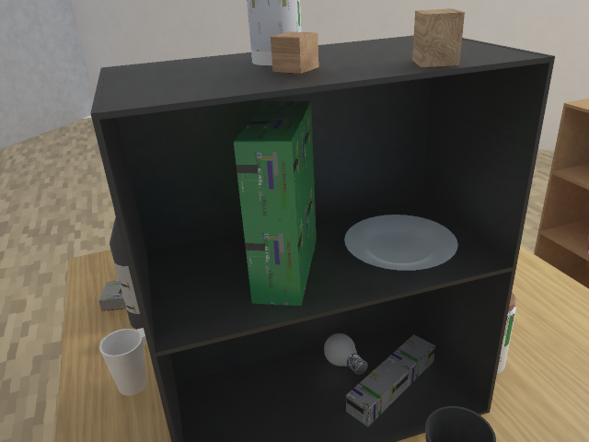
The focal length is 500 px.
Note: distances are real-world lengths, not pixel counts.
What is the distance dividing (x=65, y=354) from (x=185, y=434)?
328 millimetres

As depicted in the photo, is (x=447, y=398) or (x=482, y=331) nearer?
(x=482, y=331)

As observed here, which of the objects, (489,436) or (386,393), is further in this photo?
(386,393)

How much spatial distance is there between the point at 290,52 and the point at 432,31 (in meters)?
0.142

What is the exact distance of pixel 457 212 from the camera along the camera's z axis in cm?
74.1

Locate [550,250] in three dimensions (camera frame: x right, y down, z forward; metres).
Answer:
(0.869, 0.101, 1.682)

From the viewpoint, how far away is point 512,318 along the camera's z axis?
0.780 metres

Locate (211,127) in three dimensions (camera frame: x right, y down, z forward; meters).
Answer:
(-0.114, -0.127, 0.677)

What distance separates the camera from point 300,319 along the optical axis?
22.61 inches

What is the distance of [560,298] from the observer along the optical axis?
3.295 feet

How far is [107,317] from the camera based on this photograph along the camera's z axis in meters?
1.029

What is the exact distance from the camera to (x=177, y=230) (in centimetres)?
72.8

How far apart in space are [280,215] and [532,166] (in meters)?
0.300

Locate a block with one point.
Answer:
(437, 37)

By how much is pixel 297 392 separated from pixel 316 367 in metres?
0.063

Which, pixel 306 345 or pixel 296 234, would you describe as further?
pixel 306 345

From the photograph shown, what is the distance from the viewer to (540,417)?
75.4 centimetres

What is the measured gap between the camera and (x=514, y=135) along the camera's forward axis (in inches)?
23.36

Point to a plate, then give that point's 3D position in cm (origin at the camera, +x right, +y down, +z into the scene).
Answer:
(401, 242), at (15.2, 3.1, 70.4)

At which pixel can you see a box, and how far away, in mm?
(389, 379), 779 mm
